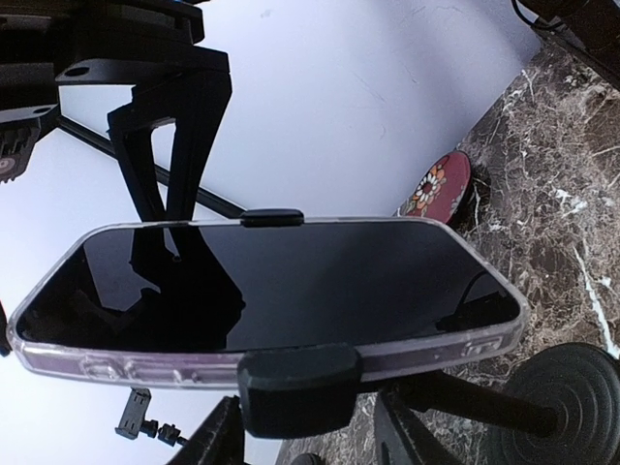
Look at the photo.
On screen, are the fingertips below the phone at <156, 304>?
yes
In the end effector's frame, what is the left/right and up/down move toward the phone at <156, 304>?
left by 1.6 in, up by 1.4 in
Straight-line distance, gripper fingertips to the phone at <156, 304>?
2.2 in
